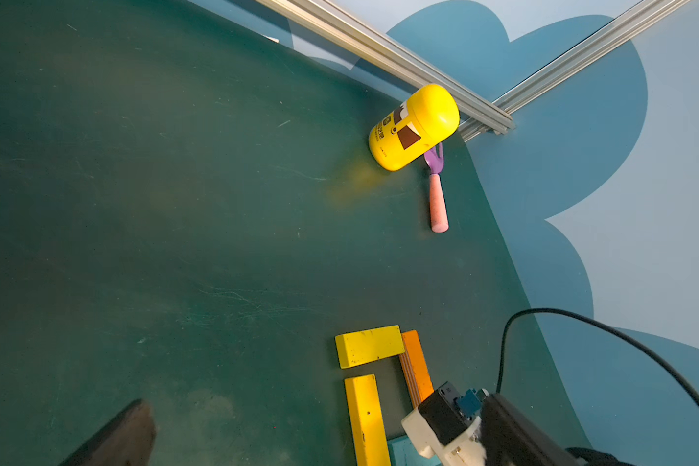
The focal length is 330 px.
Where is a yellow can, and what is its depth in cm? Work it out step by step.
Pixel: (422, 122)
Opposite edges: (398, 107), (429, 148)
Apparent size = sqrt((429 - 398)**2 + (148 - 107)**2) = 51 px
Physical size ~ 6.5 cm
Depth = focal length * physical size / apparent size = 330 * 6.5 / 51 = 42.1 cm
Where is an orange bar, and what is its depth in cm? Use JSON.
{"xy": [412, 358], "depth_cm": 36.0}
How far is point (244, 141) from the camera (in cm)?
33.8
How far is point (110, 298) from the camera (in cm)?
21.8
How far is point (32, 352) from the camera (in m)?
0.18
